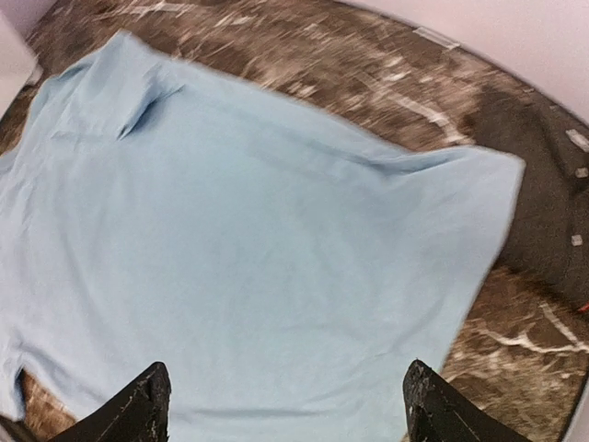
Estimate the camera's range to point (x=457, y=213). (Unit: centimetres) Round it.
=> 26 centimetres
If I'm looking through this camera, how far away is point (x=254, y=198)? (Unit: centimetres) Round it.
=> 30 centimetres
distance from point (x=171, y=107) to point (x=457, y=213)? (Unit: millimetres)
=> 325 millimetres
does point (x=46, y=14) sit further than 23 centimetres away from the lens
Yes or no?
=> yes
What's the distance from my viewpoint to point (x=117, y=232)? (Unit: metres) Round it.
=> 0.30 metres
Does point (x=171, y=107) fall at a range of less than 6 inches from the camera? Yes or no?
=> no
